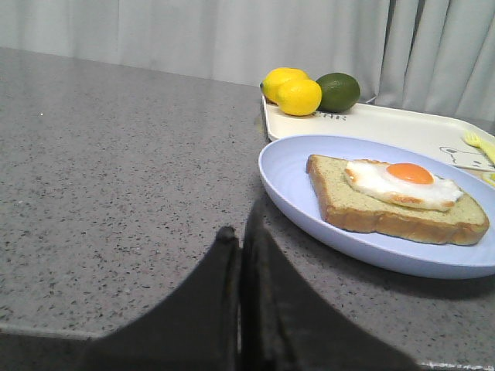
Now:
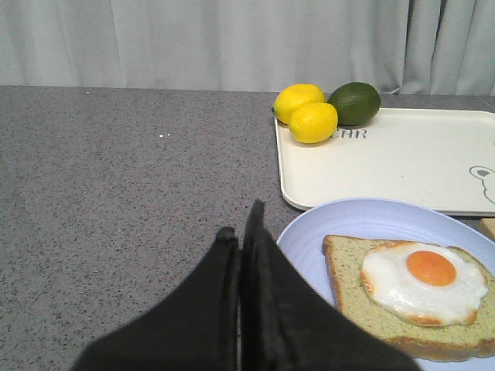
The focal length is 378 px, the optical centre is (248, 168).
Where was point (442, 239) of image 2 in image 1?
hidden
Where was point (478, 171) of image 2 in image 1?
[447, 150]
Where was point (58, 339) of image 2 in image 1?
[36, 191]
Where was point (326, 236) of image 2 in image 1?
[311, 155]
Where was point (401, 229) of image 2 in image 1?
hidden
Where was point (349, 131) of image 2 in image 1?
[331, 115]
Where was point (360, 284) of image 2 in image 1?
[344, 181]
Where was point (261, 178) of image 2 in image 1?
[247, 129]
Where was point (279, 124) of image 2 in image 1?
[267, 102]
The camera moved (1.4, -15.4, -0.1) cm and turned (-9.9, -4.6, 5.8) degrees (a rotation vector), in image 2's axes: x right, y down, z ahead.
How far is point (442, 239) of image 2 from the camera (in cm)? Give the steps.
Match in image 1: hidden, so can't triangulate
Estimated depth: about 38.9 cm
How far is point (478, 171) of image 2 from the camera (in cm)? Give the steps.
Match in image 1: (447, 150)
Lens distortion: small
Without the rotation = (447, 150) rotated by (9.9, 4.6, -5.8) degrees = (488, 57)
Parallax in y = 57 - 171 = -114 px
Pixels from centre = 57 - 168 = -111 px
Depth = (focal length * move down - pixels from centre * move ahead) / parallax = (378 * (-15.4) - (-111) * (-0.1)) / (-114) = (-5821.2 - 11.1) / (-114) = -5832.3 / (-114) = 51.2 cm
